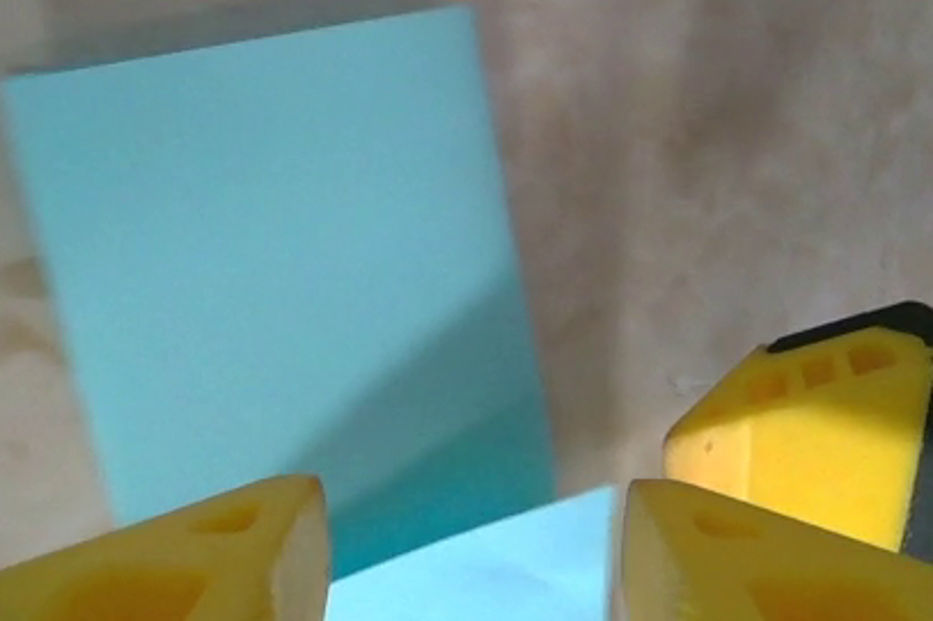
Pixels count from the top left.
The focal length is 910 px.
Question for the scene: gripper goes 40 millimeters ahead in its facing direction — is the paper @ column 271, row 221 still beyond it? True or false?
true

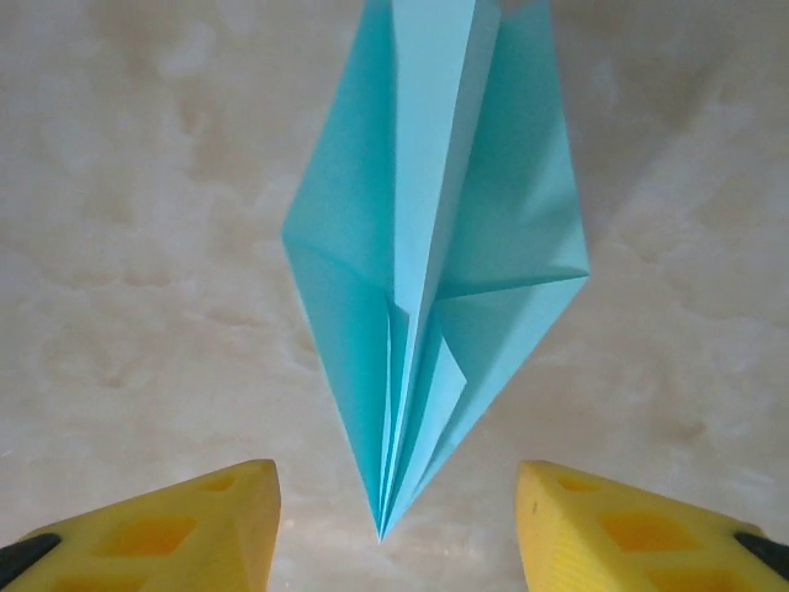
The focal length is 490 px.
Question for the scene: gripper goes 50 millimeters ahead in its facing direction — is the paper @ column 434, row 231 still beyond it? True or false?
true

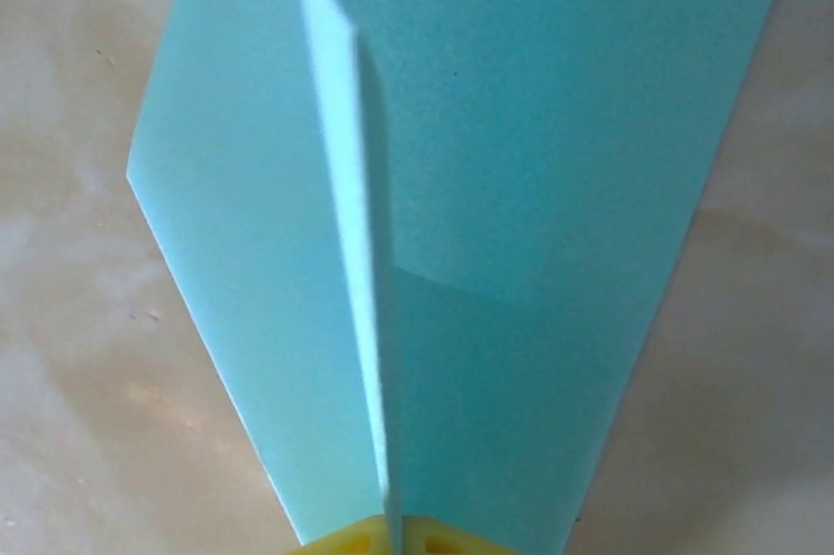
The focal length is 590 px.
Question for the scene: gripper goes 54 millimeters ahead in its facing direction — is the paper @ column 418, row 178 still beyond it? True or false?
false

